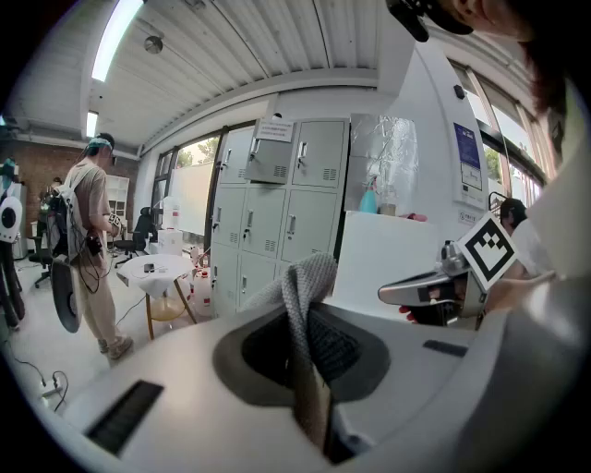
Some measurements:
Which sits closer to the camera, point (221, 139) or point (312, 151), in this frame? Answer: point (312, 151)
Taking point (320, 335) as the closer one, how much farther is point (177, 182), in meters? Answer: 2.224
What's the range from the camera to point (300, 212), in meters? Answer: 0.779
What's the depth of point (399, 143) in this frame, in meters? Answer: 0.655
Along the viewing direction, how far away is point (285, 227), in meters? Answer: 0.807
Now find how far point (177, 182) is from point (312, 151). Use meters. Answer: 3.090
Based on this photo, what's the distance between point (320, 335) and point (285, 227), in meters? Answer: 0.744
